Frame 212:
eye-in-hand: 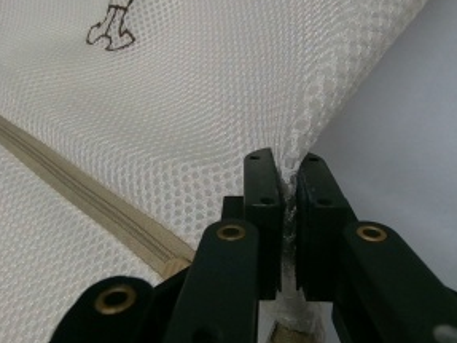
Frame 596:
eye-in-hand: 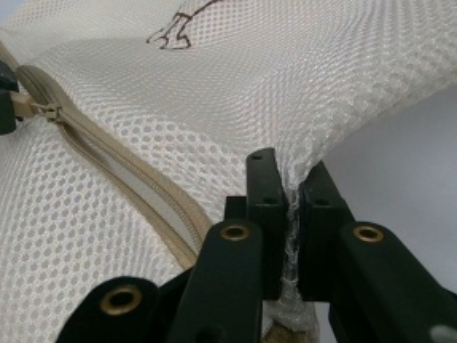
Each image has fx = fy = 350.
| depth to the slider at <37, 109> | 15.1cm |
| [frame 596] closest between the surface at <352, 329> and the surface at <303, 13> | the surface at <352, 329> |
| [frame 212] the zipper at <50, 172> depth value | 17.7cm |
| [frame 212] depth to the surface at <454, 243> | 11.4cm |
